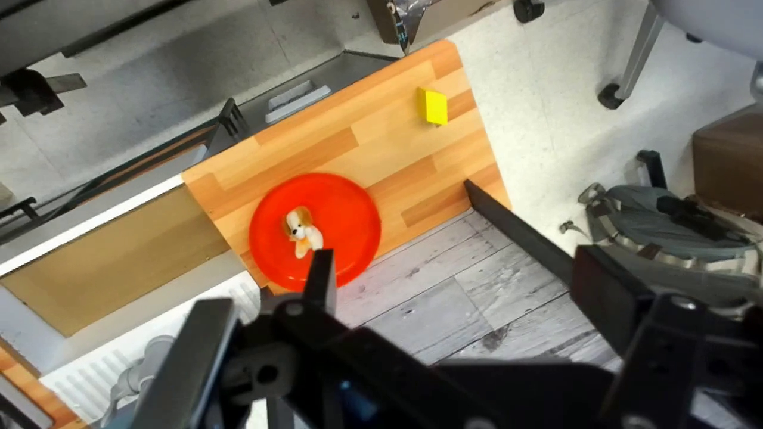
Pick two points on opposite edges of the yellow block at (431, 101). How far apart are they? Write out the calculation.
Physical span ≈ 4.2 cm
Opposite edges: (431, 89), (433, 124)
Span in pixels = √((433 − 431)² + (124 − 89)²) = 35 px
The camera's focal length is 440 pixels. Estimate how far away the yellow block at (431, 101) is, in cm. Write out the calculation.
Distance = focal length × physical span / span in pixels = 440 × 4.2 / 35 = 52.8 cm
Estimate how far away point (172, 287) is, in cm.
66.8
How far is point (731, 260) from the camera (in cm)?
103.5
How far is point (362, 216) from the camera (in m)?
0.607
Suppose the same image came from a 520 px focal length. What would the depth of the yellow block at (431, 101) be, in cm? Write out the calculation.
Distance = focal length × physical span / span in pixels = 520 × 4.2 / 35 = 62.4 cm
